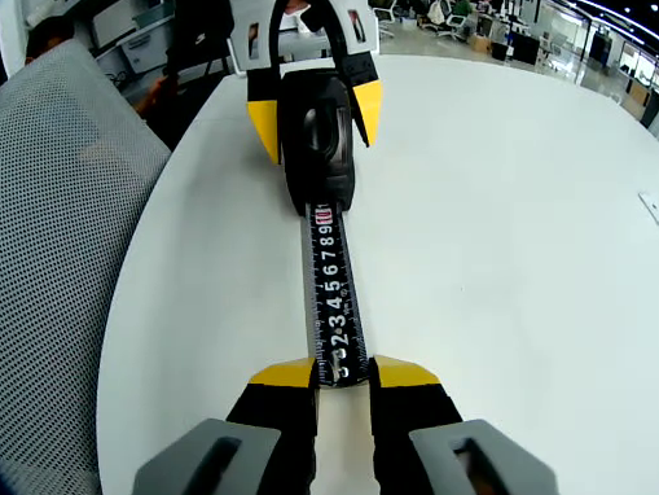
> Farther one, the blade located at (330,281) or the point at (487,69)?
point at (487,69)
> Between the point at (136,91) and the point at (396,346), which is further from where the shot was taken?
point at (136,91)
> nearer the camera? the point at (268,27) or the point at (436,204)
point at (268,27)
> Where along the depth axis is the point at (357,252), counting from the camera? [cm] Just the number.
17.0
